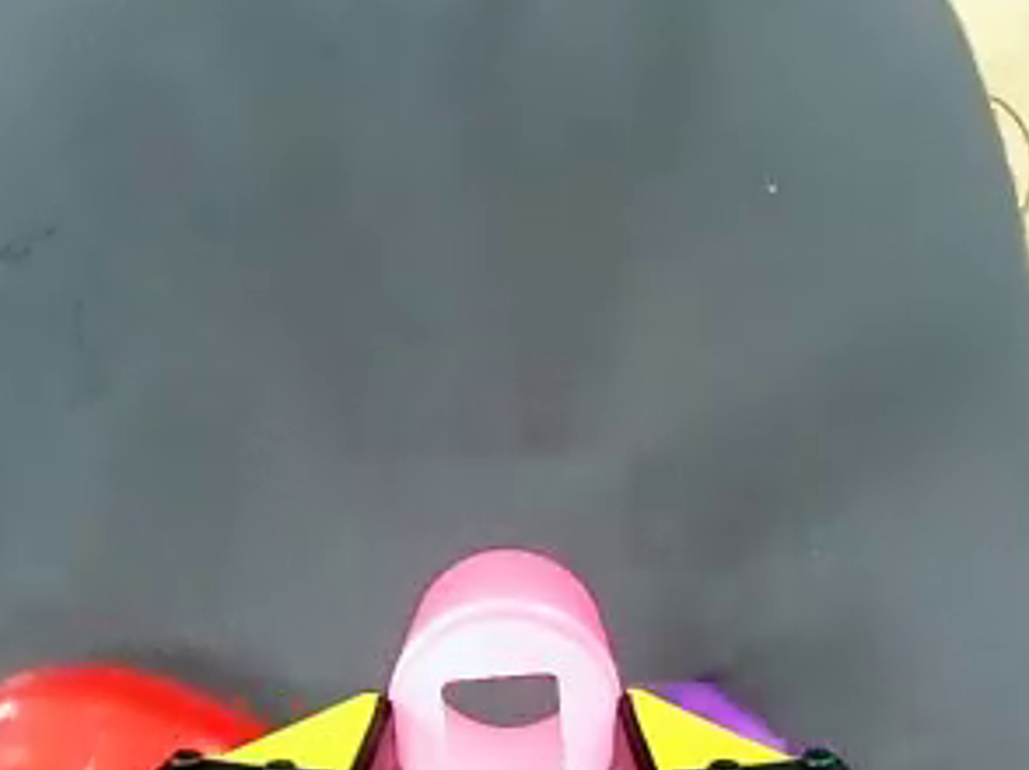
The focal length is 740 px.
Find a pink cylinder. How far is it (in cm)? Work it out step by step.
Pixel: (505, 614)
Edges: (390, 689), (617, 689)
Span in pixels = 617 - 390 = 227 px
True span ≈ 3.6 cm
Distance = focal length · true span / span in pixels = 740 · 3.6 / 227 = 11.7 cm
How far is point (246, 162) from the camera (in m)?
0.196
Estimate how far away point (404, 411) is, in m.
0.199
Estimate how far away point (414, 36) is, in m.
0.202
